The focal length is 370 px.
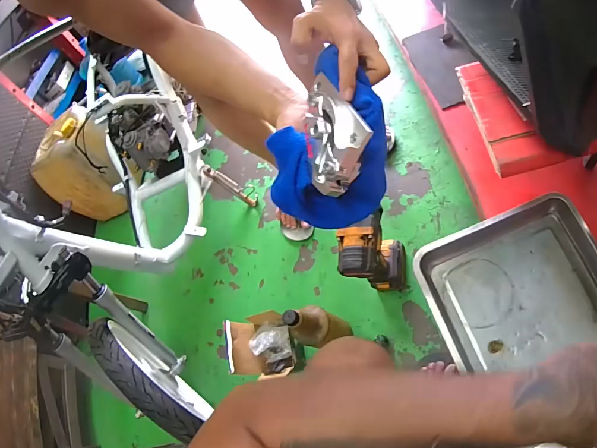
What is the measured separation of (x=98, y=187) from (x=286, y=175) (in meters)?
1.19

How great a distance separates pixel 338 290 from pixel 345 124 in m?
0.64

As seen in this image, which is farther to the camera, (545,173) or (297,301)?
(297,301)

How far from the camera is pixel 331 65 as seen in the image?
37.6 cm

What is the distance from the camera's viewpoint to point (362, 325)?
856 millimetres

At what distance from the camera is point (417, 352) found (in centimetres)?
76.0

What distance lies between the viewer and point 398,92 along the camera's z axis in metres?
1.10

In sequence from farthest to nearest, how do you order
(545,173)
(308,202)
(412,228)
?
(412,228), (545,173), (308,202)

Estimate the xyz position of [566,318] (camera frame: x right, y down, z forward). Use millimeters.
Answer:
(476, 175, 512)

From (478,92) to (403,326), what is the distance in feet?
1.79

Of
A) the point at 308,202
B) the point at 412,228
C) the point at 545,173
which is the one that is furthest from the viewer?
the point at 412,228

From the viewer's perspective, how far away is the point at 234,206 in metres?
1.19

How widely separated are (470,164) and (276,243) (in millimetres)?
579

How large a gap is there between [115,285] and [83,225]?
1.557 ft

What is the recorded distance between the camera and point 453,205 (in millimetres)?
865

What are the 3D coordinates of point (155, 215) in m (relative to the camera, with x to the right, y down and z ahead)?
(-0.568, -0.036, 1.356)

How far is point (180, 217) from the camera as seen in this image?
136.1 centimetres

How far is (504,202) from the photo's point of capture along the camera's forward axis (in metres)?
0.67

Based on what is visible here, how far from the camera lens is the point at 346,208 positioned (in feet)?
1.33

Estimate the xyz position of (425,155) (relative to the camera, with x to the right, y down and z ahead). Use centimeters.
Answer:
(34.9, -19.5, 96.1)

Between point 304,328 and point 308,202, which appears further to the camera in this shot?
point 304,328

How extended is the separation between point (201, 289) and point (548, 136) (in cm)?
103.6

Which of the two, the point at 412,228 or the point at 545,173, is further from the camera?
the point at 412,228
